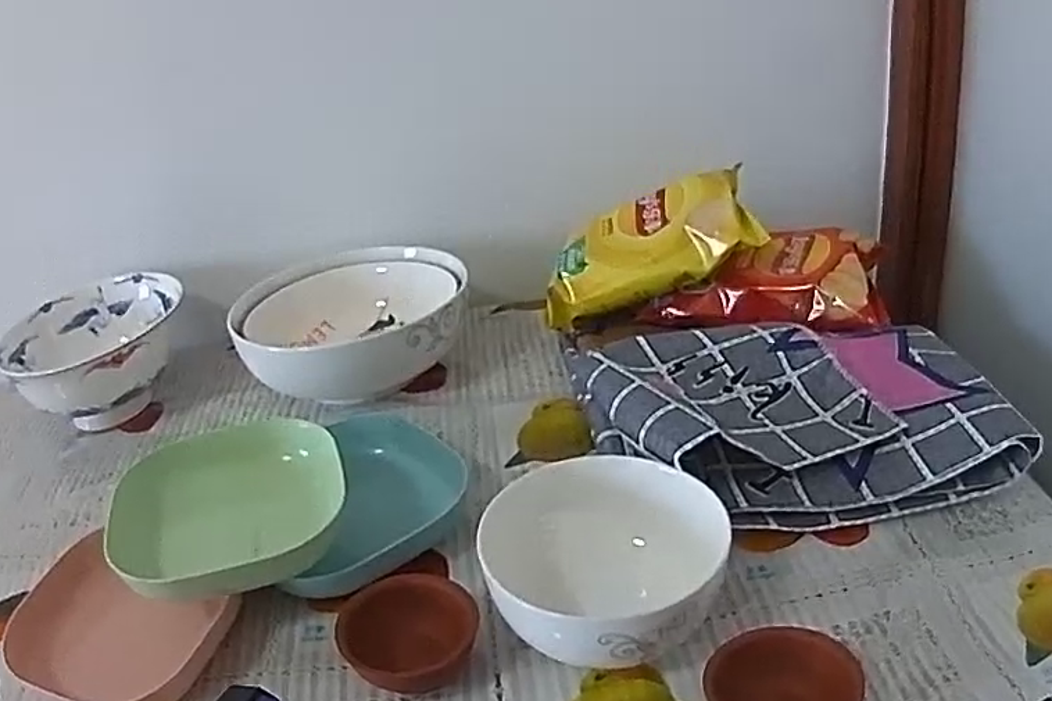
the white bowl at (601, 557) real width: 11.8 centimeters.
